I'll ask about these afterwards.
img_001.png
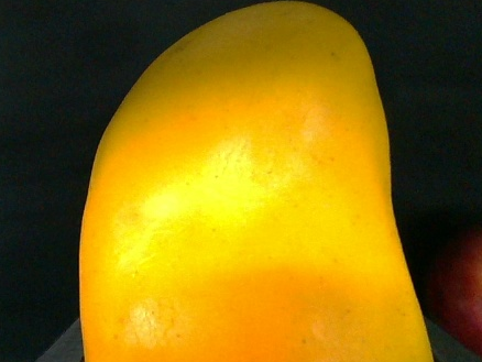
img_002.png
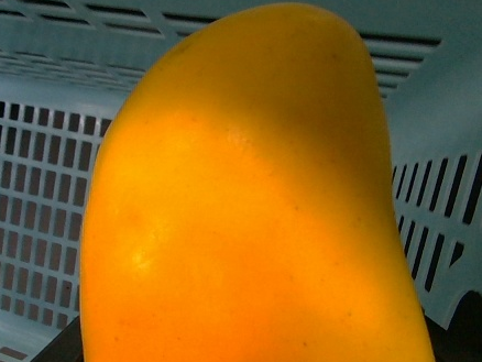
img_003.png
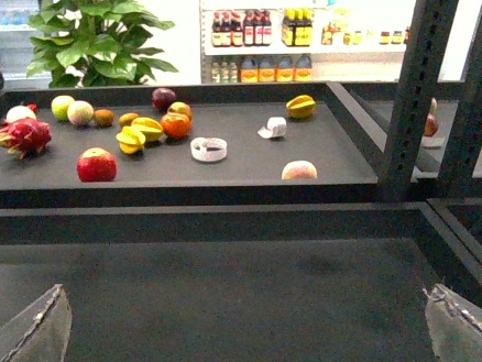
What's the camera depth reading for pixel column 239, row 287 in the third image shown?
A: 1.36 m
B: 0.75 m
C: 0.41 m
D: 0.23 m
B
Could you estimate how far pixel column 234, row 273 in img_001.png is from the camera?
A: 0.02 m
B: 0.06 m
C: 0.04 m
B
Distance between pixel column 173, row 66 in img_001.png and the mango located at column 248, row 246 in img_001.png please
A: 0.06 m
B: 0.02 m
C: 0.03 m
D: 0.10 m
C
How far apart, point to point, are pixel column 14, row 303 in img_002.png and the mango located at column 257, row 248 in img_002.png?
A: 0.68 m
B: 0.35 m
B
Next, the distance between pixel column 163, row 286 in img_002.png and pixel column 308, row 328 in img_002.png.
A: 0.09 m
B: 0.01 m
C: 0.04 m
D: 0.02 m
D
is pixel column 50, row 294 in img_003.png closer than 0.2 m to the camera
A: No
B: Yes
B
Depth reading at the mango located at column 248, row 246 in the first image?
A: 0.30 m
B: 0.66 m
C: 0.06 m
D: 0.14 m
C
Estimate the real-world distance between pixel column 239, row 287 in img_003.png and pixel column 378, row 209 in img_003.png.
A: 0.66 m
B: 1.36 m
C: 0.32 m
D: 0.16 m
C
